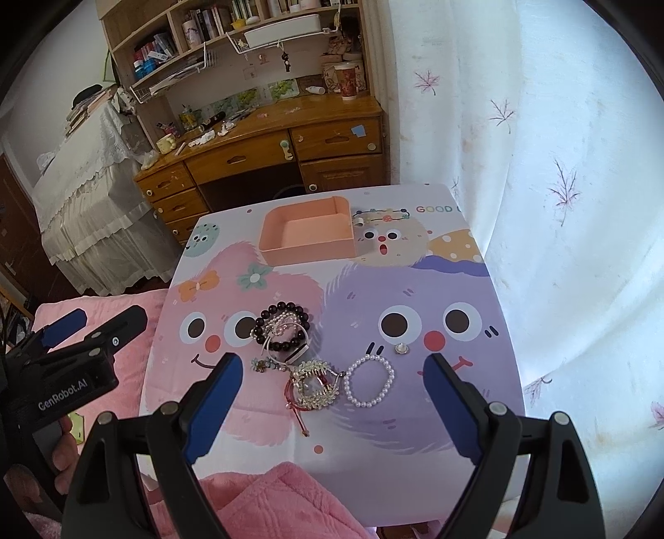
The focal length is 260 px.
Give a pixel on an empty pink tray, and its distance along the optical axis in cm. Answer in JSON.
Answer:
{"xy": [307, 248], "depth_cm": 44.4}

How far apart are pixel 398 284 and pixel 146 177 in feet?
4.058

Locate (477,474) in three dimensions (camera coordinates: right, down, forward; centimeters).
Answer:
(3.8, 5.0, 4.5)

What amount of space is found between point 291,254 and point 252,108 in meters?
1.132

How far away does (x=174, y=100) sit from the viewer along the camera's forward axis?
990 millimetres

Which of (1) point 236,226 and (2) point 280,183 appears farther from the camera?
(2) point 280,183

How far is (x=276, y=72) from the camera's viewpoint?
967 mm

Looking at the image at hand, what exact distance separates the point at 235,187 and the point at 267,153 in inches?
20.18

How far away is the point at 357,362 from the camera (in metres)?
0.352

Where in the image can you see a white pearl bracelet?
(369,382)

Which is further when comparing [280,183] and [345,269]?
[280,183]

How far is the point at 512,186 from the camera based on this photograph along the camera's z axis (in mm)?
268

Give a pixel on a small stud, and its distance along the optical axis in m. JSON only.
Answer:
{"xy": [401, 348], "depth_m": 0.352}

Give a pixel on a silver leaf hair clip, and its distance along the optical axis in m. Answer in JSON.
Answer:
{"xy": [316, 384], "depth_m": 0.347}

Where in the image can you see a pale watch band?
[291,353]

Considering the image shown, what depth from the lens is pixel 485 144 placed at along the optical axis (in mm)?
308

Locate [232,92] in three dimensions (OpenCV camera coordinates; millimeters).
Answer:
(-563, -1089, 1035)

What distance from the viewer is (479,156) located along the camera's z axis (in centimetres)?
33.7

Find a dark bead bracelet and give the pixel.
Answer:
[280,328]

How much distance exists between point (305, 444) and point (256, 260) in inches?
14.11

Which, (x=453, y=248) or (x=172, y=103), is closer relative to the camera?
(x=453, y=248)

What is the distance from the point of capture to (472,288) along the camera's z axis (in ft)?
1.273

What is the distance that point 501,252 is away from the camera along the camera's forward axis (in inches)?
12.89
